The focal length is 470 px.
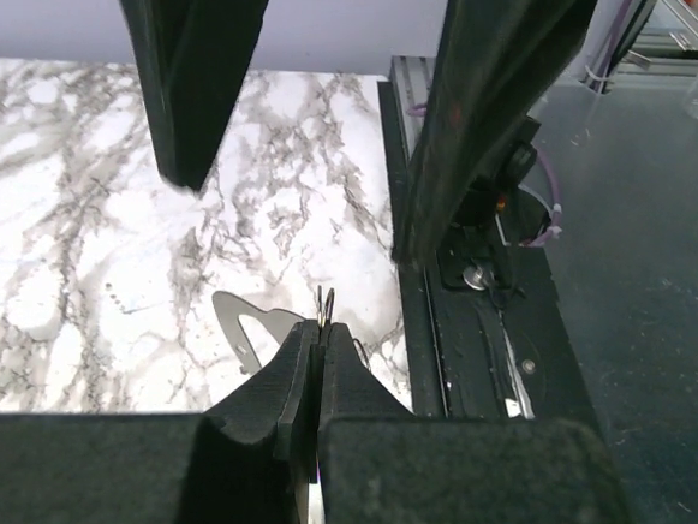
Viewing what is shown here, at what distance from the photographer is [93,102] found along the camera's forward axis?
1.946ft

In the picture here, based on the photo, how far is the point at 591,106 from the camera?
0.670m

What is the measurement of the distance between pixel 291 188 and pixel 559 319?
308 mm

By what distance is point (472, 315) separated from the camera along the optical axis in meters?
0.445

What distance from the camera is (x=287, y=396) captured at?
8.6 cm

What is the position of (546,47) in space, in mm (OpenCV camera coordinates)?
(46, -50, 110)

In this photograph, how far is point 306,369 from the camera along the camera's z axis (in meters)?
0.102

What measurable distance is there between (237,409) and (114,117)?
0.604 m

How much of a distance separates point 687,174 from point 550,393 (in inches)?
15.29

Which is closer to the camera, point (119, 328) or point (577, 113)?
point (119, 328)

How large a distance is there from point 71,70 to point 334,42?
36.0 centimetres

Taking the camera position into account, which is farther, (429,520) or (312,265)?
(312,265)

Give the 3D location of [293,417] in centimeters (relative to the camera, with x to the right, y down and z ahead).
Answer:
(-0.9, 2.5, 7.6)

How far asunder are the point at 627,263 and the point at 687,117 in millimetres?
326

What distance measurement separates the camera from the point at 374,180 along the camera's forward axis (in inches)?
21.44

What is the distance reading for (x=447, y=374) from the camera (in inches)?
16.08

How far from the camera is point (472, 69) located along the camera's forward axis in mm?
91

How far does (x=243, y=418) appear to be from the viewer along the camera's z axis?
0.245 ft

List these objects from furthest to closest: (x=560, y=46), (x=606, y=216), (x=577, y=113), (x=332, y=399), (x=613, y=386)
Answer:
(x=577, y=113) → (x=606, y=216) → (x=613, y=386) → (x=560, y=46) → (x=332, y=399)

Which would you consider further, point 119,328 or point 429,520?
point 119,328

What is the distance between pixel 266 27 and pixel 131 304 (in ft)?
1.423

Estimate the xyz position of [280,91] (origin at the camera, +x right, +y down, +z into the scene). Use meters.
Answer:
(-0.092, -0.228, 0.636)

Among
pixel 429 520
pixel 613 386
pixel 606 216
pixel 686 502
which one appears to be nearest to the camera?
pixel 429 520
